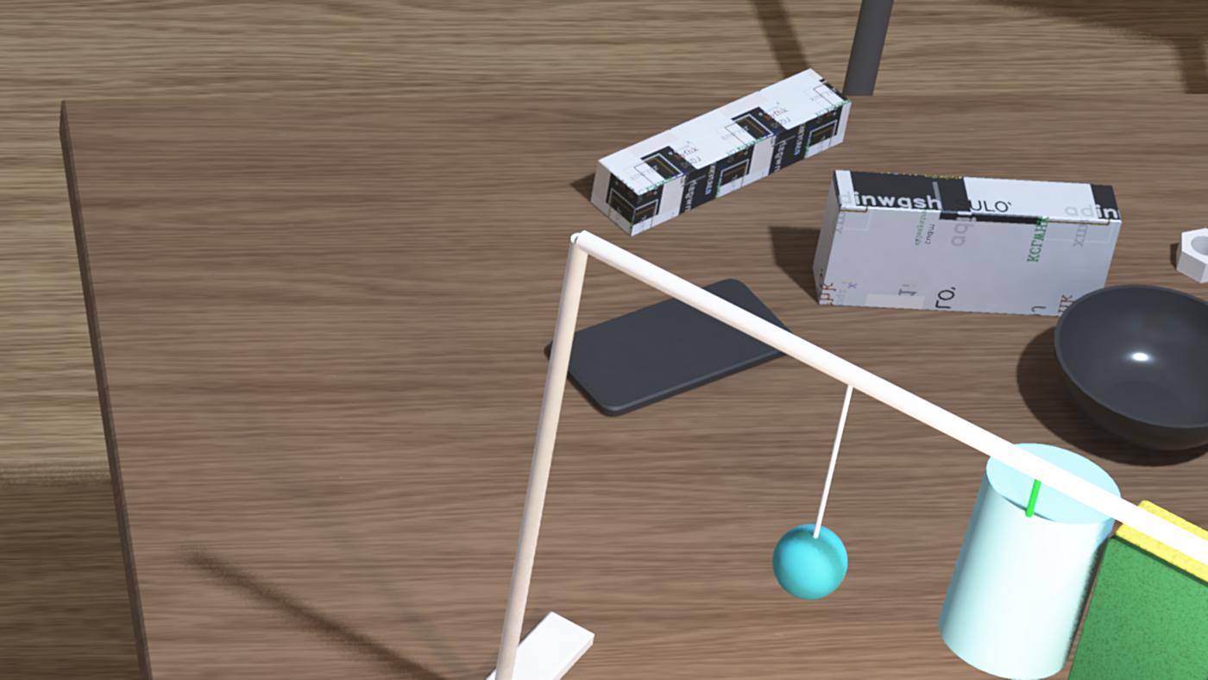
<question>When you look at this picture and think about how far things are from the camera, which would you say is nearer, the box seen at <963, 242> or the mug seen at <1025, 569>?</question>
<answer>It's the mug.</answer>
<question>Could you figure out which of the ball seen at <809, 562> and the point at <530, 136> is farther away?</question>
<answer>It would be the point at <530, 136>.</answer>
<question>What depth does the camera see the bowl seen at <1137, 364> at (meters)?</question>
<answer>It's 2.96 metres away.</answer>
